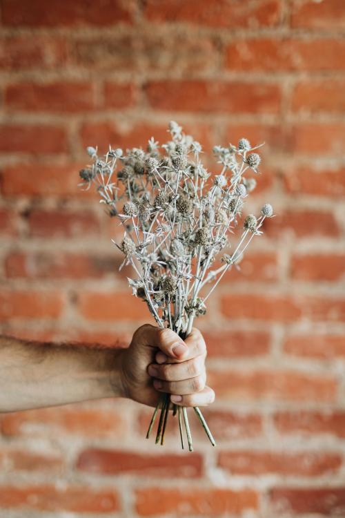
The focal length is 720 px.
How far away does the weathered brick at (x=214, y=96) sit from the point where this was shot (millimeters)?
1071 mm
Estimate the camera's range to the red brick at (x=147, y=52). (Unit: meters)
1.069 m
